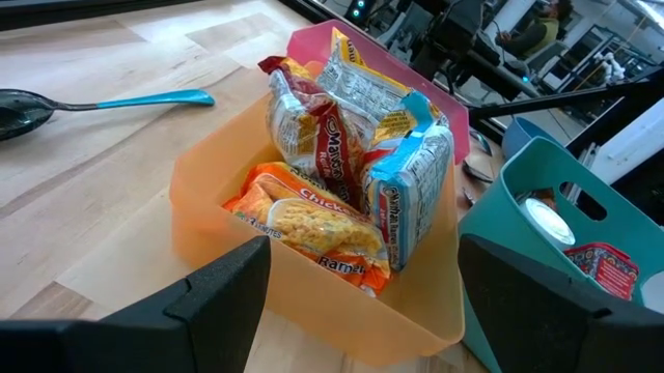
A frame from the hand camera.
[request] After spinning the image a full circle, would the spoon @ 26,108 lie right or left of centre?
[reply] Left
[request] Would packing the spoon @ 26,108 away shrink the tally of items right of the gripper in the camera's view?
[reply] No
